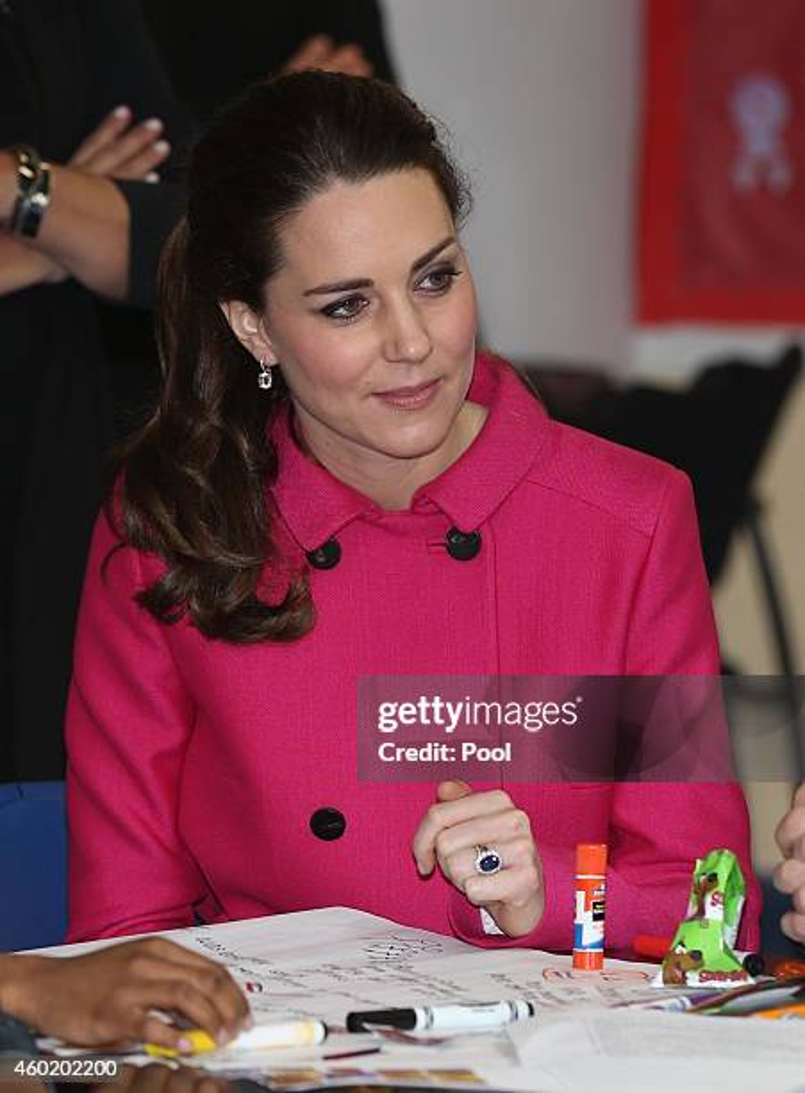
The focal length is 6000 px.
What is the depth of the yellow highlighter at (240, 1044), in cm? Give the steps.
Edge pixels: (144, 1047), (326, 1032)
Actual size across the view ≈ 12.2 cm
Size in the image = √((326 - 144)² + (1047 - 1032)²) = 183 px
Depth = focal length × actual size / size in the image = 6000 × 12.2 / 183 = 400.0 cm
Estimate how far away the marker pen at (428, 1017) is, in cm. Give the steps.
Edge pixels: (346, 1024), (534, 1013)
Actual size across the view ≈ 12.7 cm
Size in the image = √((534 - 346)² + (1024 - 1013)²) = 188 px
Depth = focal length × actual size / size in the image = 6000 × 12.7 / 188 = 405.3 cm
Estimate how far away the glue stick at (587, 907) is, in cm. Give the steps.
Edge pixels: (592, 843), (587, 971)
Actual size across the view ≈ 8.9 cm
Size in the image = √((592 - 587)² + (971 - 843)²) = 128 px
Depth = focal length × actual size / size in the image = 6000 × 8.9 / 128 = 417.2 cm
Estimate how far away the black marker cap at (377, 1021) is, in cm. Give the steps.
Edge pixels: (345, 1023), (417, 1019)
Actual size across the view ≈ 4.8 cm
Size in the image = √((417 - 345)² + (1023 - 1019)²) = 72 px
Depth = focal length × actual size / size in the image = 6000 × 4.8 / 72 = 400.0 cm
